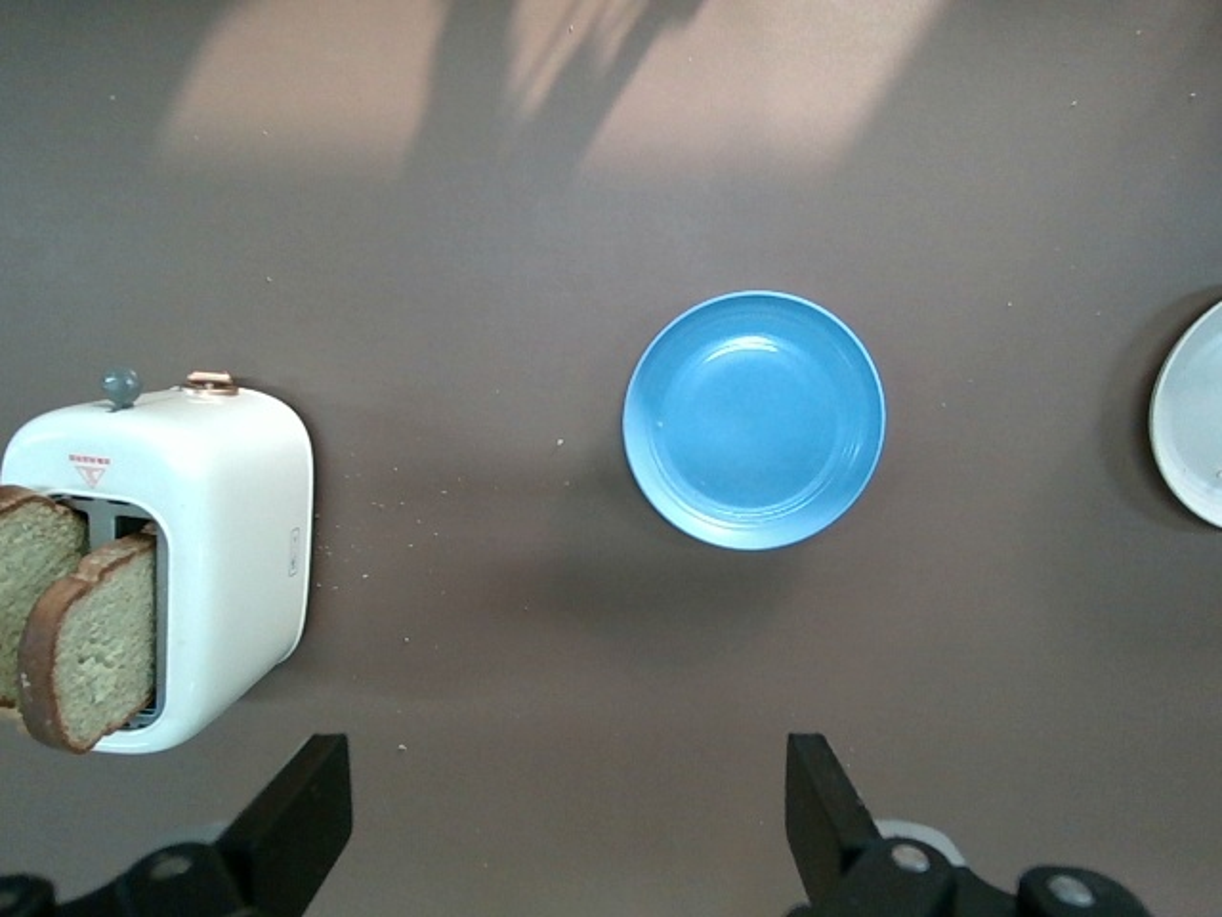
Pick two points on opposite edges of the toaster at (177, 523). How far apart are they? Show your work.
Actual size ≈ 22.6 cm
Edge pixels: (126, 381), (239, 696)
Size in pixels = √((239 − 126)² + (696 − 381)²) = 335 px
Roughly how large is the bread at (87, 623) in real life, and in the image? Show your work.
Actual size ≈ 11.0 cm
Edge pixels: (87, 554), (87, 749)
Size in pixels = 749 − 554 = 195 px
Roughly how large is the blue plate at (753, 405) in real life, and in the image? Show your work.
Actual size ≈ 19.8 cm
Edge pixels: (662, 513), (847, 328)
Size in pixels = √((847 − 662)² + (513 − 328)²) = 262 px
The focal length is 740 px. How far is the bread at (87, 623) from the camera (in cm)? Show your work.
Distance = focal length × actual size ÷ size in pixels = 740 × 11.0 ÷ 195 = 41.7 cm
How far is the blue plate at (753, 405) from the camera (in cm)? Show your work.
Distance = focal length × actual size ÷ size in pixels = 740 × 19.8 ÷ 262 = 55.9 cm
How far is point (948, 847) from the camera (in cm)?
65.1
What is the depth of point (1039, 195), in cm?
55.5
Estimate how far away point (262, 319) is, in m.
0.579
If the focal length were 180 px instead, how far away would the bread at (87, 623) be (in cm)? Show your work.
Distance = focal length × actual size ÷ size in pixels = 180 × 11.0 ÷ 195 = 10.2 cm
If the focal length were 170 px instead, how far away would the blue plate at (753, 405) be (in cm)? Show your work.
Distance = focal length × actual size ÷ size in pixels = 170 × 19.8 ÷ 262 = 12.8 cm
